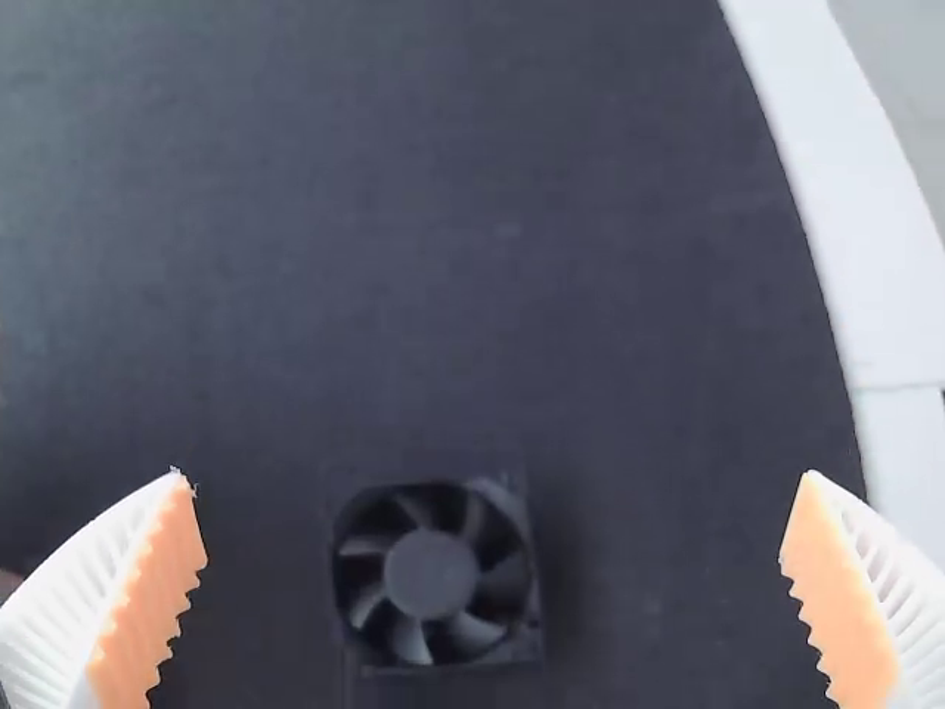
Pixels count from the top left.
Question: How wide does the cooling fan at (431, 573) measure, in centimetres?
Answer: 9.0

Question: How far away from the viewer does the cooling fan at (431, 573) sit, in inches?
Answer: 14.1

